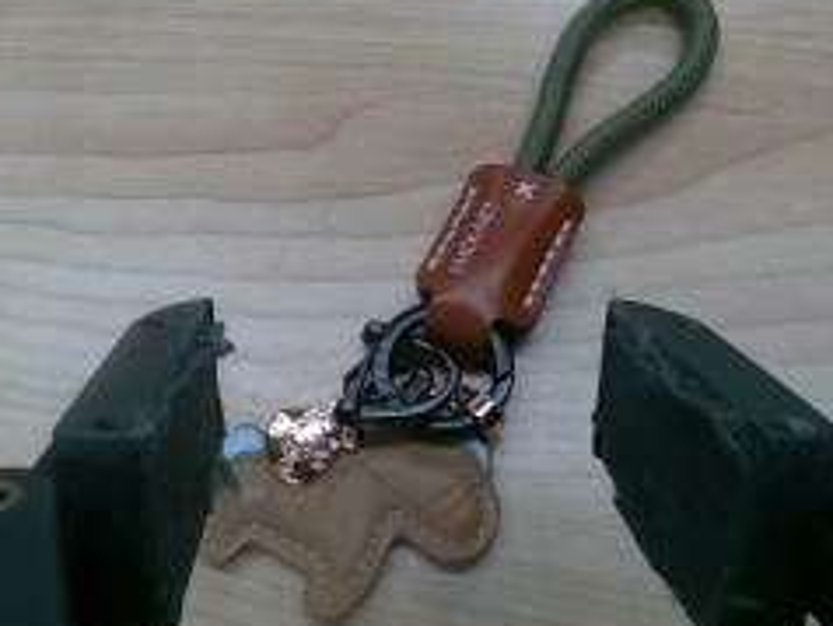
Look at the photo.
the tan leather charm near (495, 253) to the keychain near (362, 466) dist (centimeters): 4.9
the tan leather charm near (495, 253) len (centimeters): 3.9
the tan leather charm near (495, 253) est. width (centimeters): 2.5
